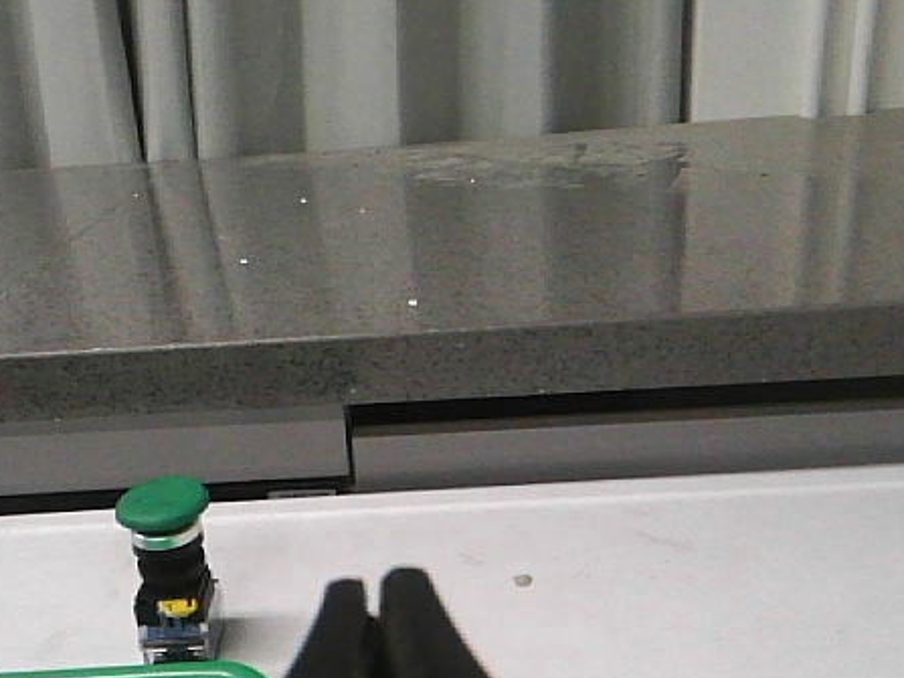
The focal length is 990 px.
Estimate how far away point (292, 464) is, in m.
0.563
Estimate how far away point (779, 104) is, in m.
1.065
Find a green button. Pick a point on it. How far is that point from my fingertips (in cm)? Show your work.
Where the fingertips would meet: at (393, 650), depth ≈ 11.7 cm
Green button: at (168, 502), depth ≈ 41.3 cm
Forward = object depth − fingertip depth = 41.3 − 11.7 = 29.6 cm
Right of the fingertips ≈ -8.5 cm
Down from the fingertips ≈ 2.0 cm
Straight-line distance = √(forward² + right² + down²) = √(29.6² + (-8.5)² + 2.0²) = 30.9 cm
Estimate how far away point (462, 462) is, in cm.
56.0
